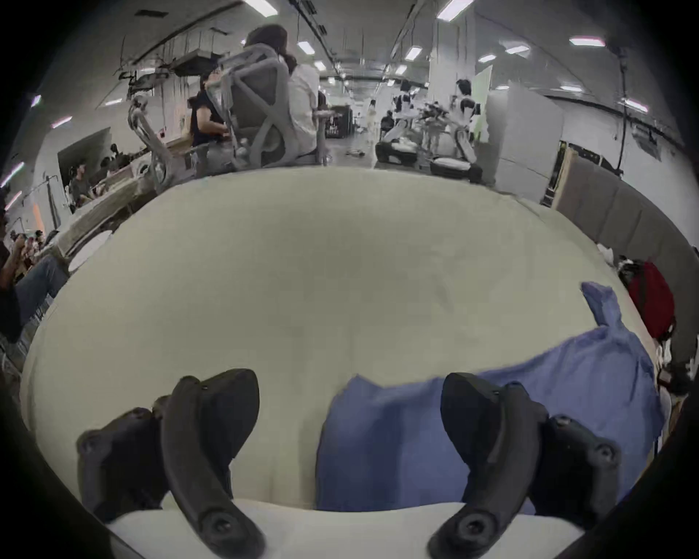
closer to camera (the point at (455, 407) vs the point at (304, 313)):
The point at (455, 407)
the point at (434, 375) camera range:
159 mm
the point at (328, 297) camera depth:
225 mm
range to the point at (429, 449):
112 mm
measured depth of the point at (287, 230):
334 mm
